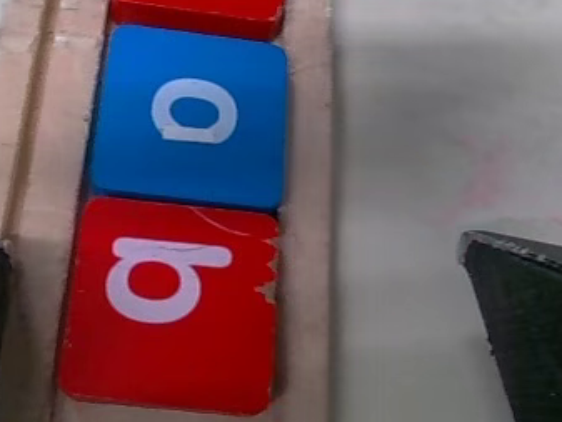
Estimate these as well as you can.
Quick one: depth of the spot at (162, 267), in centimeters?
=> 10.0 centimeters
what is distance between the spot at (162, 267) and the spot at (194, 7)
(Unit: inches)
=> 1.9 inches
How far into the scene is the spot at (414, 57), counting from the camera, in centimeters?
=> 14.1 centimeters
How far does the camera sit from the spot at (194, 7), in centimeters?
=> 11.8 centimeters
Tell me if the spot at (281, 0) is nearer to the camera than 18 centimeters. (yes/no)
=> Yes
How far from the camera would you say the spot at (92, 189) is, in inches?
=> 4.1 inches
